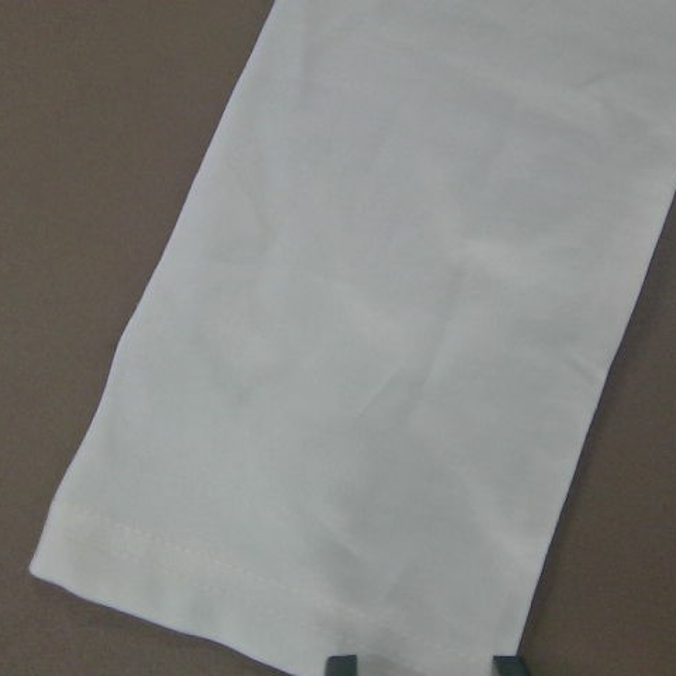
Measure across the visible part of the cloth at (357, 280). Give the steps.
Real size: about 12.5 cm
Opposite edges: (181, 218), (606, 368)
Size in pixels = sqrt((606 - 181)^2 + (368 - 218)^2) = 451 px
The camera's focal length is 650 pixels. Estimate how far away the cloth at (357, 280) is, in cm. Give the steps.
Distance from the camera = focal length * real size / size in pixels = 650 * 12.5 / 451 = 18.0 cm
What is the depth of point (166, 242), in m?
0.19
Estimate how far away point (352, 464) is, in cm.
16.9
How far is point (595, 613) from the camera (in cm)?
15.8
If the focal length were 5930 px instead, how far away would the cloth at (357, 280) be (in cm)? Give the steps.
Distance from the camera = focal length * real size / size in pixels = 5930 * 12.5 / 451 = 164.4 cm
